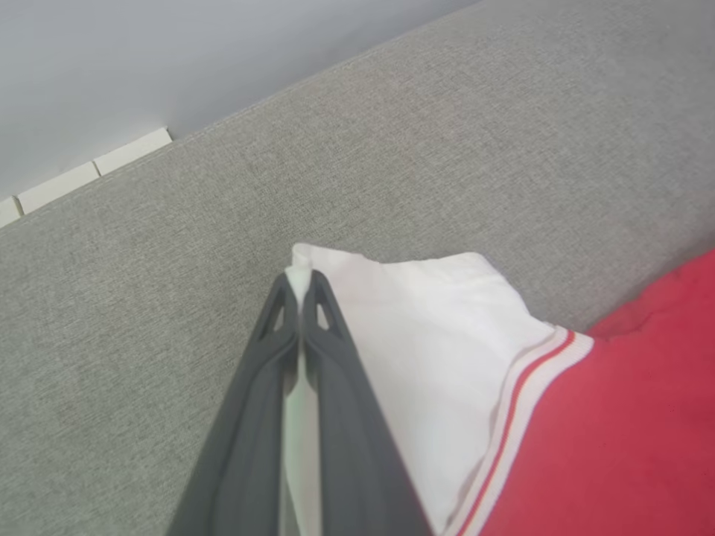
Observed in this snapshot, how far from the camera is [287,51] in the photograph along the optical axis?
0.365 metres

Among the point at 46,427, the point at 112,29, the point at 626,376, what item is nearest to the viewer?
the point at 46,427

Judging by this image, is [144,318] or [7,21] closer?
[144,318]

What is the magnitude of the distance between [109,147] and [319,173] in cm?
29.8

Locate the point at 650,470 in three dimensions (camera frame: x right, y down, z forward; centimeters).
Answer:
(13.3, 9.2, 17.6)

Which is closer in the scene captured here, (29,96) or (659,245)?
(659,245)

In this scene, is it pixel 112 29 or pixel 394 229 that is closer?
pixel 394 229

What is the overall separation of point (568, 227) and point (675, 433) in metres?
0.109

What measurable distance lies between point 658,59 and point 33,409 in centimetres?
42.1

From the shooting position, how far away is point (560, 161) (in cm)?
21.8

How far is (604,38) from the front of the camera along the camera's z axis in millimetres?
258

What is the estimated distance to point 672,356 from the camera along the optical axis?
0.190 metres

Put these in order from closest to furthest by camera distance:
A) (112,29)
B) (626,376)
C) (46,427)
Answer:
1. (46,427)
2. (626,376)
3. (112,29)

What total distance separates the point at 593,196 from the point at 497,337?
4.09 inches

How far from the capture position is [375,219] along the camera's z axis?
194mm

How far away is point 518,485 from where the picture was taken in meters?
0.159

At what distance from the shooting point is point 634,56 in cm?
25.3

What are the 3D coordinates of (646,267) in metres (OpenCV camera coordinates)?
(0.152, 0.000, 0.205)

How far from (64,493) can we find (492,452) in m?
0.183

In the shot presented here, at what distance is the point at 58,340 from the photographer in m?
0.159

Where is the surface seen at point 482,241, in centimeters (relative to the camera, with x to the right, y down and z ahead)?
(6.5, -1.4, 19.7)

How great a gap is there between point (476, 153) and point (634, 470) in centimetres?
17.2

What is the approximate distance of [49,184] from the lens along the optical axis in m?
0.349
